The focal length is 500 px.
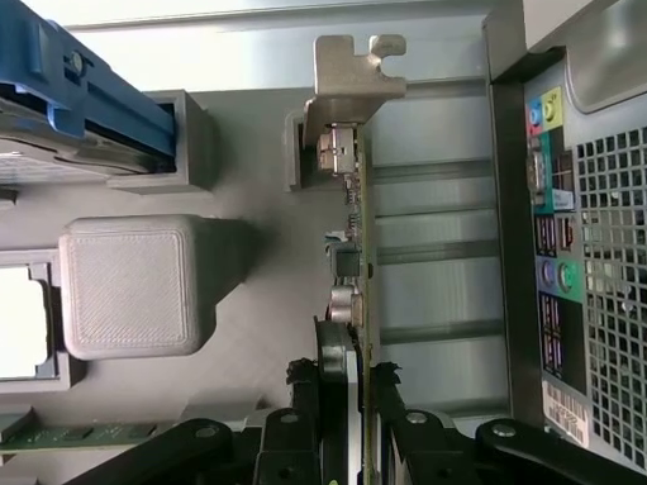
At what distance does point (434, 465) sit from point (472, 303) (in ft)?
0.559

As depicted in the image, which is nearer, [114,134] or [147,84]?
[114,134]

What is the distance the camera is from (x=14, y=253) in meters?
0.226

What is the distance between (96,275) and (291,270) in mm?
146

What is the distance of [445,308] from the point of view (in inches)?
9.77

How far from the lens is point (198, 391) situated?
0.794 feet

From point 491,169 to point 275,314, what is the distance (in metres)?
0.127

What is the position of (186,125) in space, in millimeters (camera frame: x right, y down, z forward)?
(-55, -47, 198)

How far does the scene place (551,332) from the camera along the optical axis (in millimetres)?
221

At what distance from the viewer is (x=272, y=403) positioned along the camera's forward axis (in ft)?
0.798

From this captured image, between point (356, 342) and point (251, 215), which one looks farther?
point (251, 215)

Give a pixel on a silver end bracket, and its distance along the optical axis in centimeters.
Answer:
(350, 80), 12.2 centimeters

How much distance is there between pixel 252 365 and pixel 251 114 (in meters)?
0.120

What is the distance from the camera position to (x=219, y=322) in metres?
0.241

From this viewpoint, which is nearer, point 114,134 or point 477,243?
point 114,134

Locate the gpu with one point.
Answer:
(360,239)

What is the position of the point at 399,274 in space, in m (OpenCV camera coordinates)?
(0.038, 0.016, 0.247)

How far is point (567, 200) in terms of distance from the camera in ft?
0.649

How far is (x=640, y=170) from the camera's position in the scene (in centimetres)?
15.3
